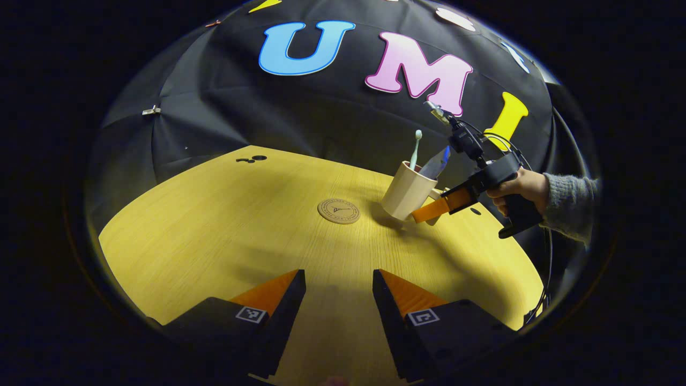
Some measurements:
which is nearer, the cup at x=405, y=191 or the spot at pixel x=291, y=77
The cup at x=405, y=191
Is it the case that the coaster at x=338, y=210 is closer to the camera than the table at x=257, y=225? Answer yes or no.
No
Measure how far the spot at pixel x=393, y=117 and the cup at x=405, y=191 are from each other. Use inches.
14.4 inches
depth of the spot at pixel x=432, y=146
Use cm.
54.6 centimetres
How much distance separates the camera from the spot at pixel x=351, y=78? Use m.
0.421 metres
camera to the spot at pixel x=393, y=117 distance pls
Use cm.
50.0 centimetres
